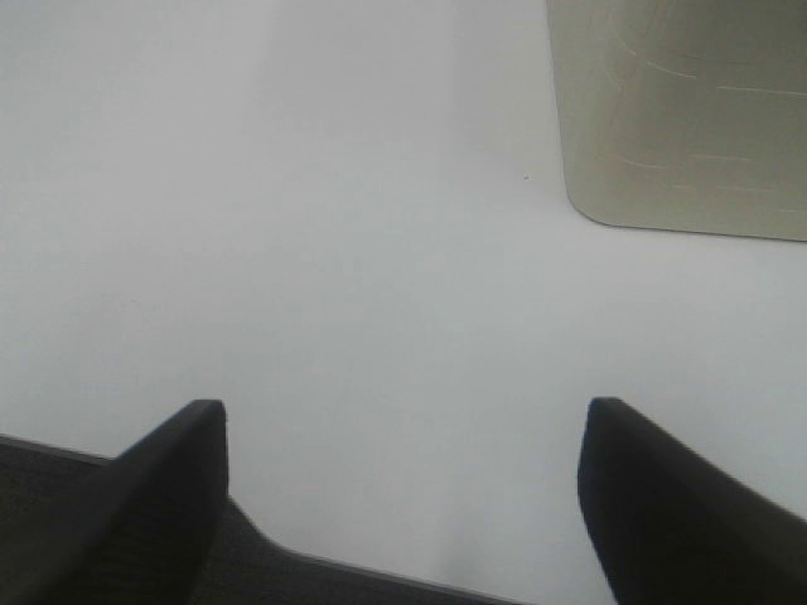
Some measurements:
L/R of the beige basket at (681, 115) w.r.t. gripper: right
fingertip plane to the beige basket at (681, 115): 232 mm
